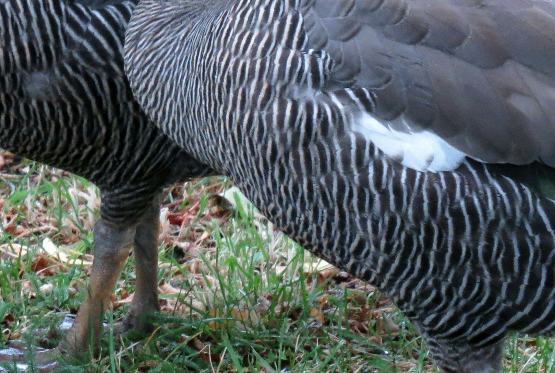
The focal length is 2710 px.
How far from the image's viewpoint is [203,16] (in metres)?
7.59

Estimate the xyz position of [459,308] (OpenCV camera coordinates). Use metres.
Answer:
(0.46, 0.31, 6.81)

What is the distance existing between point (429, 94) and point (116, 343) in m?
2.93

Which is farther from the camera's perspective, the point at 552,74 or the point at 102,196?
the point at 102,196

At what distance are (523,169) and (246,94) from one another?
81 centimetres

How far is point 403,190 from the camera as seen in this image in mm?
6581

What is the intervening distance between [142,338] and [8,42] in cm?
150

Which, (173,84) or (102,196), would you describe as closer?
(173,84)

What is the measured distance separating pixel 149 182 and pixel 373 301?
3.66 feet

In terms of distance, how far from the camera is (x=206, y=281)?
9498 mm

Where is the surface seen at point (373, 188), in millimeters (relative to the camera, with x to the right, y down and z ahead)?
(235, 4, 6643)

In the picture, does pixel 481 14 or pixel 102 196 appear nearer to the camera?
pixel 481 14

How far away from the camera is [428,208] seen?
6574 millimetres

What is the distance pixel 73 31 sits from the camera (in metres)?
8.18

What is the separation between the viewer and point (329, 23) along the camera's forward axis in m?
6.85

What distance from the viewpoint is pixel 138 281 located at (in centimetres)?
942

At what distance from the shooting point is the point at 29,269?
32.7ft

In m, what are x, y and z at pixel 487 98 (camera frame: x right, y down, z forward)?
(0.51, -0.21, 6.54)

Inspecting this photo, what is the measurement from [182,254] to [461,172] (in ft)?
13.0

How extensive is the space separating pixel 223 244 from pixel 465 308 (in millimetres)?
3224

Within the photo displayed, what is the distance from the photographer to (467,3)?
22.4 feet
